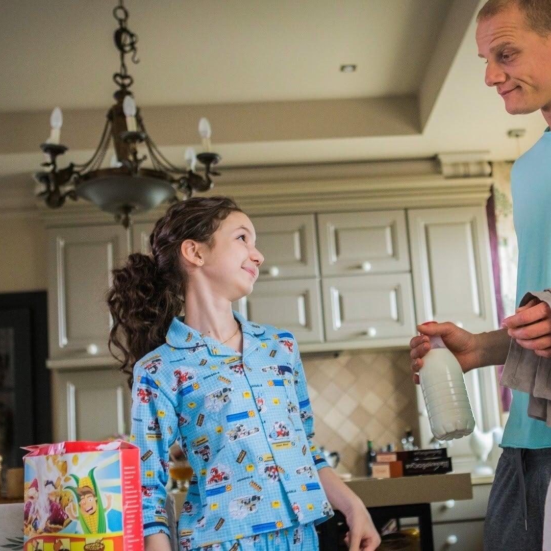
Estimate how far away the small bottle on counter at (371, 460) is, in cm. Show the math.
Edges: (371, 440), (370, 476)
True size: about 18.5 cm
Size in pixels = sqrt((371 - 370)^2 + (476 - 440)^2) = 36 px
Focal length: about 840 px
Distance = focal length * true size / size in pixels = 840 * 18.5 / 36 = 431.7 cm
